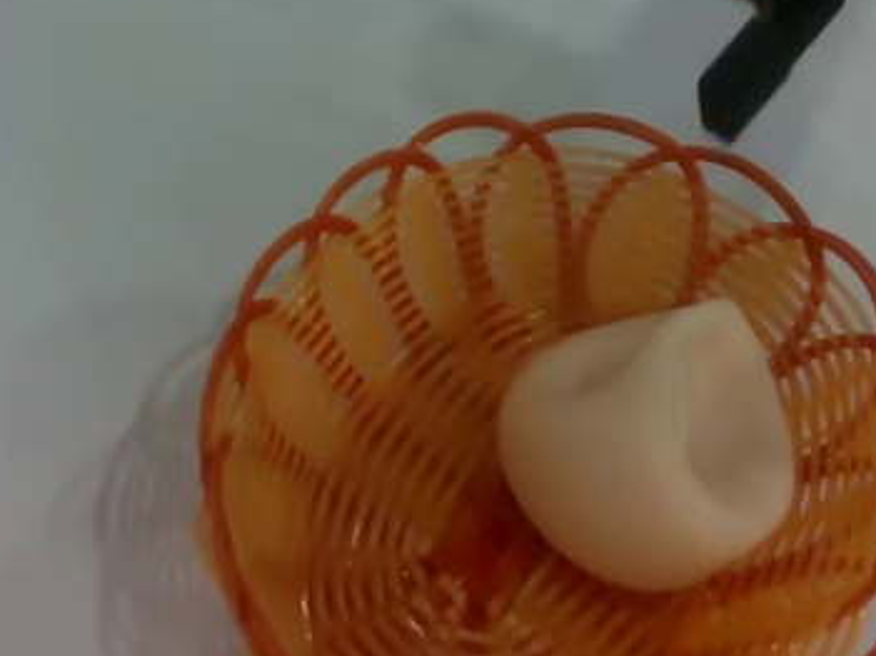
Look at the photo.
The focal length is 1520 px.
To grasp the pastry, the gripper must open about 6.3 centimetres.
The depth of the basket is 32.1 centimetres.
